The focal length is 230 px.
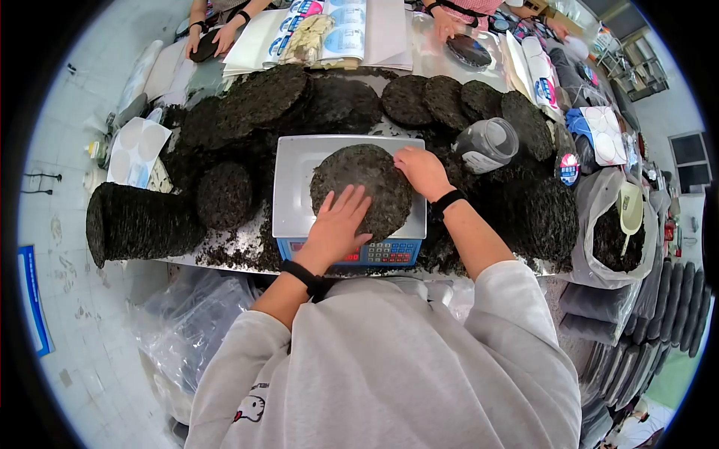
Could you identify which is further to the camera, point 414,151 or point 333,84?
point 333,84

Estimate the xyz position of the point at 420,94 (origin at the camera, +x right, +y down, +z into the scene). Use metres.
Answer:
(0.162, -0.463, 0.622)

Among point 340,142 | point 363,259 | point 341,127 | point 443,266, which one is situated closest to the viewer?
point 340,142

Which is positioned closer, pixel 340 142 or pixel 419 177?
pixel 419 177

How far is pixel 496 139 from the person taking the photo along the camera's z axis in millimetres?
551

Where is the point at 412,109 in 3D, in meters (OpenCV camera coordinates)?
(0.133, -0.398, 0.624)

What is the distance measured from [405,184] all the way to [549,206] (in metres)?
0.36

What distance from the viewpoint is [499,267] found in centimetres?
29.8

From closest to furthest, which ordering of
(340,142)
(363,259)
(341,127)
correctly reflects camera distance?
(340,142)
(363,259)
(341,127)

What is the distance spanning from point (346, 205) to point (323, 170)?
0.09 m

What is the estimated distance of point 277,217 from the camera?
46.2 cm

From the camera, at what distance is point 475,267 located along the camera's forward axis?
334 millimetres

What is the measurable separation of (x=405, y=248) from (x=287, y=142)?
14.41 inches

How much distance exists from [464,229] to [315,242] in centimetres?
24.8

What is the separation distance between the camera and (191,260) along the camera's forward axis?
631 mm

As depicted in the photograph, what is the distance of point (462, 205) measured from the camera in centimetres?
36.7

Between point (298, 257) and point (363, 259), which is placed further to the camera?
point (363, 259)

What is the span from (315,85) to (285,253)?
48.3 cm

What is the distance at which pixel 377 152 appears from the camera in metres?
0.45

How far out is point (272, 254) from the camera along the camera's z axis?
0.64 m

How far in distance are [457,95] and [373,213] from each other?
52.5 centimetres

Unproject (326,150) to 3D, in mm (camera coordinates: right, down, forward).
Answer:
(-93, -189, 467)

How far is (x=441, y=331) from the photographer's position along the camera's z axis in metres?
0.27
